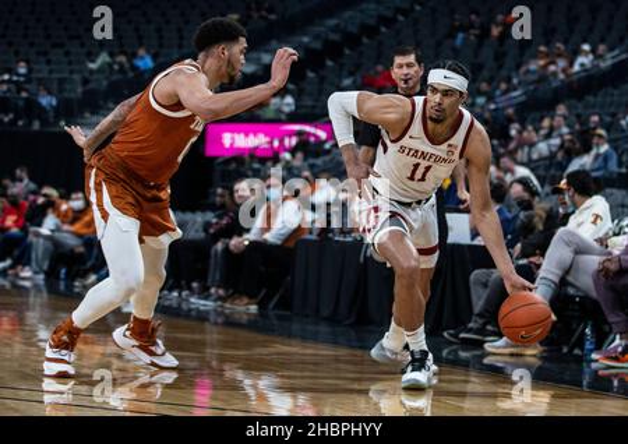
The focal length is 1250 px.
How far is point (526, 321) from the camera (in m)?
6.660
